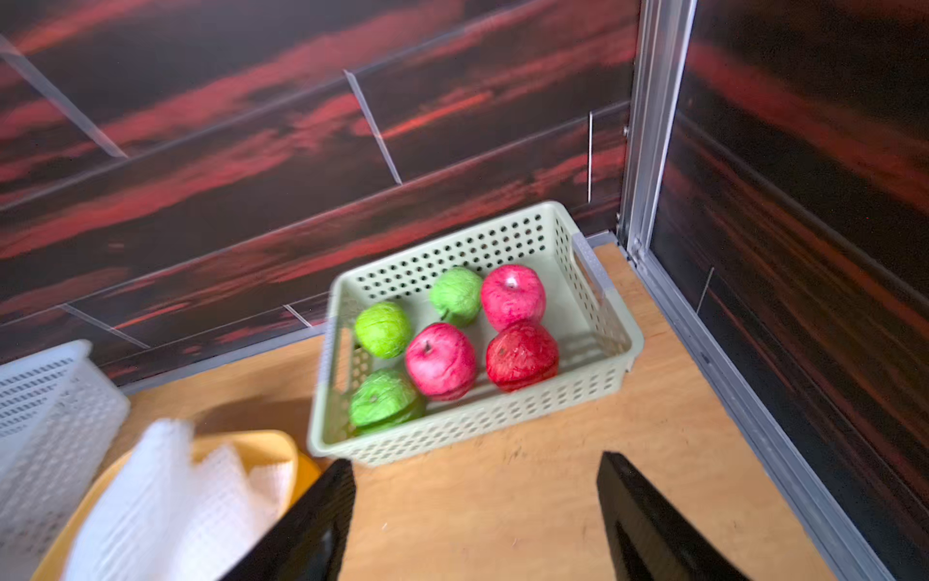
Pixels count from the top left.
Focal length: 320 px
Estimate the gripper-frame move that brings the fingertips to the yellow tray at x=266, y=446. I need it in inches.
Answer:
Left 8.2 in, then down 7.6 in, then forward 6.4 in.
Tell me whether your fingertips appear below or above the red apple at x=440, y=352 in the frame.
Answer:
Below.
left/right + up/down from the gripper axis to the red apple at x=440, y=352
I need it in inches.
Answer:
Left 1.2 in, then down 4.2 in.
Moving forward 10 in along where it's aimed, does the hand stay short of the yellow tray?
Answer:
No.
